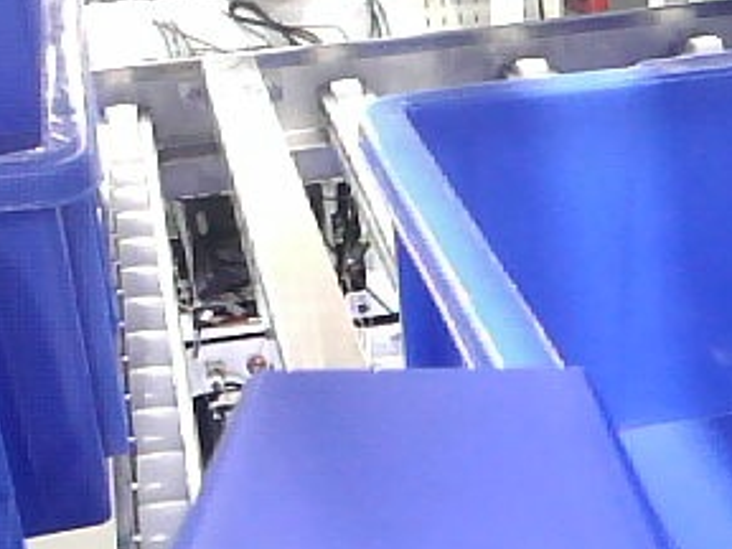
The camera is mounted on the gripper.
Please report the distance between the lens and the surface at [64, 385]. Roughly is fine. It's 489 mm away.
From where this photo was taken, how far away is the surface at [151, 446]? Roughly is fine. The camera is 584 mm from the surface at [151, 446].
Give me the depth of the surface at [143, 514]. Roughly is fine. It's about 538 mm away.
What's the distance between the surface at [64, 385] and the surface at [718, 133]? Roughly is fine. About 274 mm, straight-line.
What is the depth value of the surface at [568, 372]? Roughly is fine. 130 mm from the camera.
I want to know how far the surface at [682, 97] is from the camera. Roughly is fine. Somewhere near 484 mm.
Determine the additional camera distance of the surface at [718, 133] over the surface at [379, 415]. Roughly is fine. Looks like 376 mm.
